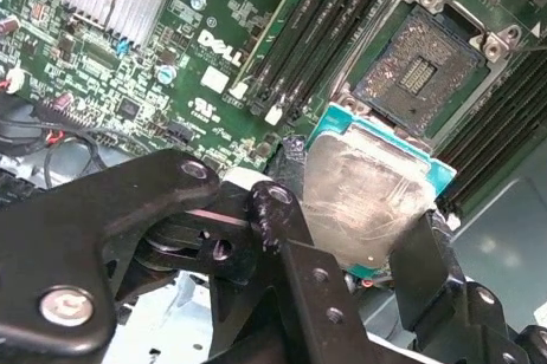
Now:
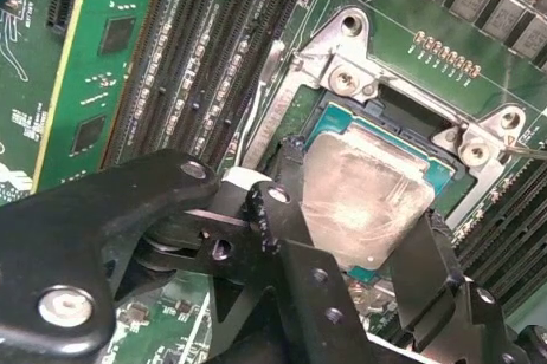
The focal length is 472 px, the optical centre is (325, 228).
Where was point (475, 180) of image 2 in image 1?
[489, 70]
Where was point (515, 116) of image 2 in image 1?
[515, 32]
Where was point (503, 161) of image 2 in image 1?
[507, 58]
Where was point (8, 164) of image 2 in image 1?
[214, 35]
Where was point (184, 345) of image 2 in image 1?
hidden
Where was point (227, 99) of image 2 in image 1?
[359, 5]
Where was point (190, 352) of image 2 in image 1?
hidden
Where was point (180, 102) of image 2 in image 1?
[332, 3]
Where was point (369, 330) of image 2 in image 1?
hidden
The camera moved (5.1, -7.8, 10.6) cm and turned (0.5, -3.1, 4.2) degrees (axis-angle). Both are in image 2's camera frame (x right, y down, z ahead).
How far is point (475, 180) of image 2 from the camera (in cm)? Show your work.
Match in image 1: (489, 70)
Lens distortion: small
Without the rotation = (489, 70) rotated by (-0.5, 3.1, -4.2) degrees = (505, 59)
Shift in y = 59 - 180 = -121 px
Pixels from centre = 59 - 228 = -169 px
Depth = (focal length × move down - pixels from centre × move ahead) / shift = (472 × (-7.8) - (-169) × 10.6) / (-121) = (-3681.6 - (-1791.4)) / (-121) = -1890.2 / (-121) = 15.6 cm
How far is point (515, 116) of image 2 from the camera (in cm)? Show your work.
Match in image 1: (515, 32)
Lens distortion: small
Without the rotation = (515, 32) rotated by (-0.5, 3.1, -4.2) degrees = (529, 18)
Shift in y = 18 - 116 = -98 px
Pixels from centre = 18 - 228 = -210 px
Depth = (focal length × move down - pixels from centre × move ahead) / shift = (472 × (-7.8) - (-210) × 10.6) / (-98) = (-3681.6 - (-2226)) / (-98) = -1455.6 / (-98) = 14.9 cm
